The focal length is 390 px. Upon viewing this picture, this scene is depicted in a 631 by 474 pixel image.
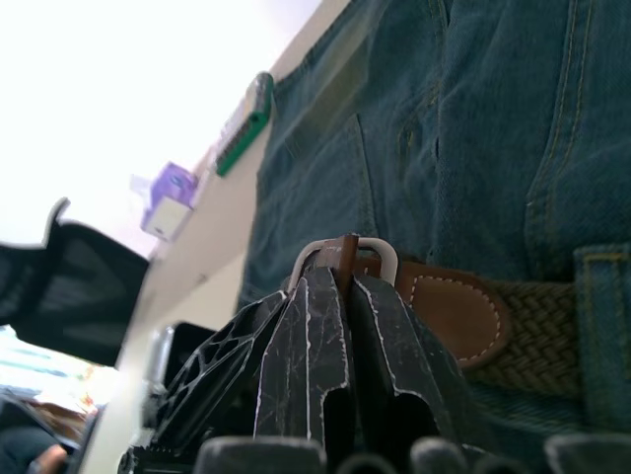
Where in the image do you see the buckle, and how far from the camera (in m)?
[388,259], 0.118 m

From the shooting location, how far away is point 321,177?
0.322 m

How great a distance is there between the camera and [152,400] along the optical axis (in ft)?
0.586

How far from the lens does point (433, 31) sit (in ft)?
0.825

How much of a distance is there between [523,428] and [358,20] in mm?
398

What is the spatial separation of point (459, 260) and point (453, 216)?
0.023m

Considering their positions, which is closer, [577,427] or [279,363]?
[279,363]

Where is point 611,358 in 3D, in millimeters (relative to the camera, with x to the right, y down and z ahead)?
(82, 33, 106)

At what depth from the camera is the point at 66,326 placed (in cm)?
103.8

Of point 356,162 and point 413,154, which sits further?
point 356,162

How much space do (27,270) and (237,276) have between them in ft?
2.823

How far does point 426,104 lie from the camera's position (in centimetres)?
22.9

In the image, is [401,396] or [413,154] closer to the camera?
[401,396]

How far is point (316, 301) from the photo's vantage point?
0.250 ft

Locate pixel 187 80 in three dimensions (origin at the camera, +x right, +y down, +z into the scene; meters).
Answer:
(-0.302, -0.367, 0.895)

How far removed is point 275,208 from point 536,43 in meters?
0.255

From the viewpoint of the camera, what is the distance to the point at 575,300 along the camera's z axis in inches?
4.65

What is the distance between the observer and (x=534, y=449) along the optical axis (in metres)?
0.113
